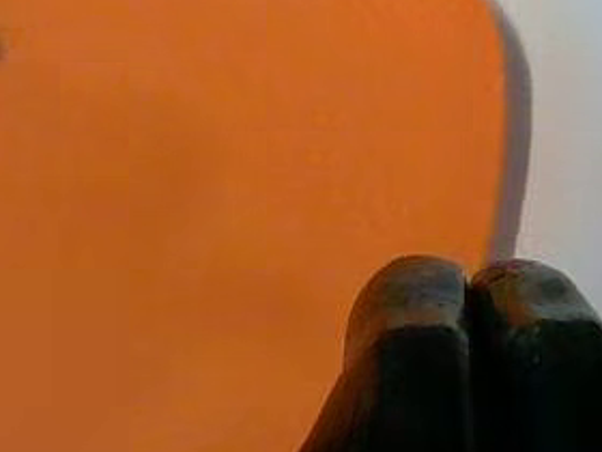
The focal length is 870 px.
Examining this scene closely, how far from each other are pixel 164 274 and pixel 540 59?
0.116 meters

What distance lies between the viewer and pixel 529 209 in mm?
208

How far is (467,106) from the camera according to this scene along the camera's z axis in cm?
20.5

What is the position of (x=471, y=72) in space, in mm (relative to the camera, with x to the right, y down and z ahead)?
(42, -37, 210)

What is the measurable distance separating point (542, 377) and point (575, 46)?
18.6cm

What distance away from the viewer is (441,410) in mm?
67

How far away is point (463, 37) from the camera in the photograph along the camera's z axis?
0.708 ft

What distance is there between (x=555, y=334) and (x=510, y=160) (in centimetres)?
14.8

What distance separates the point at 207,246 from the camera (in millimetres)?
203

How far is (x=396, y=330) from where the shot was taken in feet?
0.251

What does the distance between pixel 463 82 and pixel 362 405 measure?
0.151 meters

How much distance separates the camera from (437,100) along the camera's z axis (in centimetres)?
20.7

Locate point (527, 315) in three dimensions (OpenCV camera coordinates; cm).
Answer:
(2.0, 0.8, 7.7)

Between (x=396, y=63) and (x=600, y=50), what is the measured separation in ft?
0.204

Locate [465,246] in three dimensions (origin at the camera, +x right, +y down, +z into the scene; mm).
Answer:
(36, 4, 188)

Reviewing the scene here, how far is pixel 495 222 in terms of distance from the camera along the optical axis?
19.4 cm

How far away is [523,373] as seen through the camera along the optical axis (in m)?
0.070
